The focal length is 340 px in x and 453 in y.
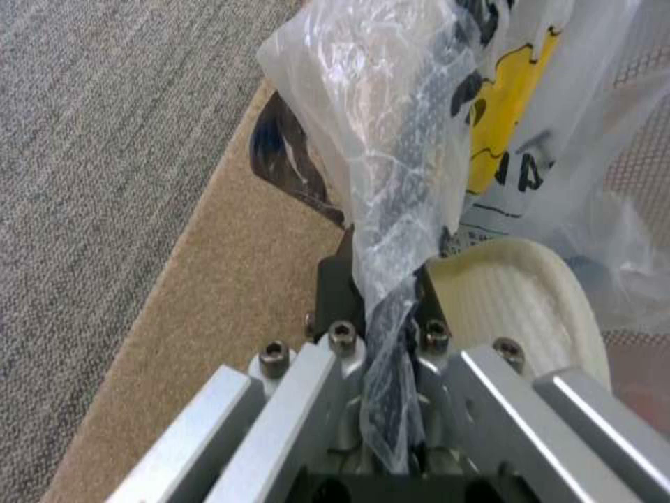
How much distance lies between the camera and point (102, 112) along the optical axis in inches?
15.43

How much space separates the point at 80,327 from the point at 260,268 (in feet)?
0.564

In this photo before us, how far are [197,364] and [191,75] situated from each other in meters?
0.277

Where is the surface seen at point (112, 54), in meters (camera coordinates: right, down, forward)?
(-0.277, -0.187, 0.421)

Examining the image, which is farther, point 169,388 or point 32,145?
point 32,145

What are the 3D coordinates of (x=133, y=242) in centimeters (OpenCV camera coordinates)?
(-20.8, -0.8, 35.0)

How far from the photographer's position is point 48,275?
326mm

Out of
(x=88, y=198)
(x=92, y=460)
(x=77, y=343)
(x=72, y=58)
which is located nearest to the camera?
(x=92, y=460)

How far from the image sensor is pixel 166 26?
44.8 cm

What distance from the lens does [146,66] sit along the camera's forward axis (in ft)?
1.385

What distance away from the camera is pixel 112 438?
0.285 metres

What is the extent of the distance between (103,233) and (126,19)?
0.239 metres

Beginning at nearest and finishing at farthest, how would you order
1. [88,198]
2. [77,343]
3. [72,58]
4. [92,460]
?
[92,460] → [77,343] → [88,198] → [72,58]

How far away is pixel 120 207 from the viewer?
359mm

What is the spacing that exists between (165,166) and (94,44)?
0.563ft

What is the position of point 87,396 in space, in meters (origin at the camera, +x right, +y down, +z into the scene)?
(-0.219, 0.096, 0.298)

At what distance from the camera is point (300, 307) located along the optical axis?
0.350 m

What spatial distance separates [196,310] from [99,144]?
192mm

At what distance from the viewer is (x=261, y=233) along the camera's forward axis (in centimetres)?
36.9

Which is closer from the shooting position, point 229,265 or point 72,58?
point 229,265

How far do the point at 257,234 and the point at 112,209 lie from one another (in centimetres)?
15.5

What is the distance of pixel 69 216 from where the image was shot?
348 mm
